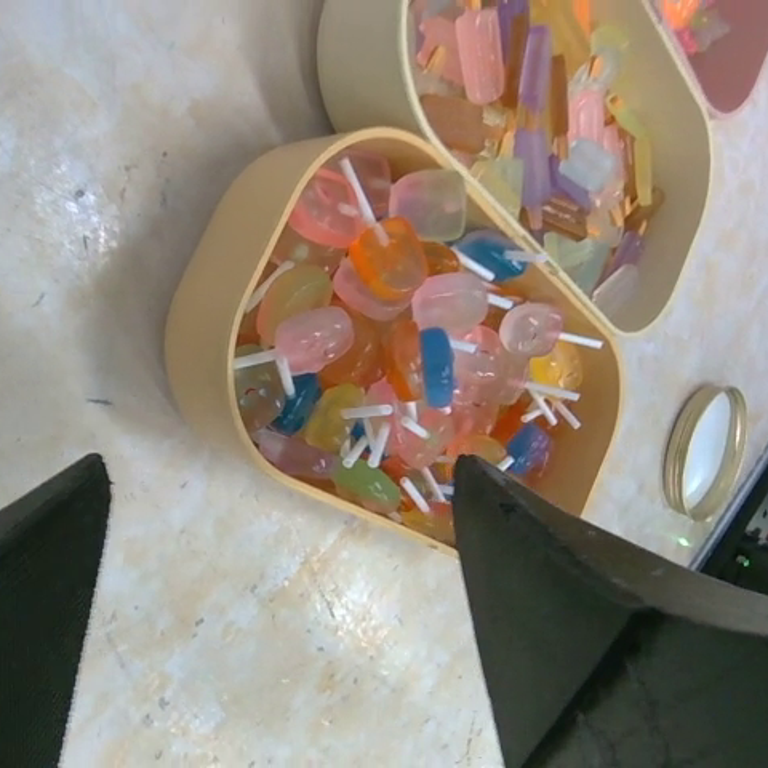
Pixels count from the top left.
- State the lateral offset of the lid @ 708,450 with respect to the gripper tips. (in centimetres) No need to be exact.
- Right by 27 centimetres
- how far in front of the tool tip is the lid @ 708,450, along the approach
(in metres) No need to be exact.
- 0.17 metres
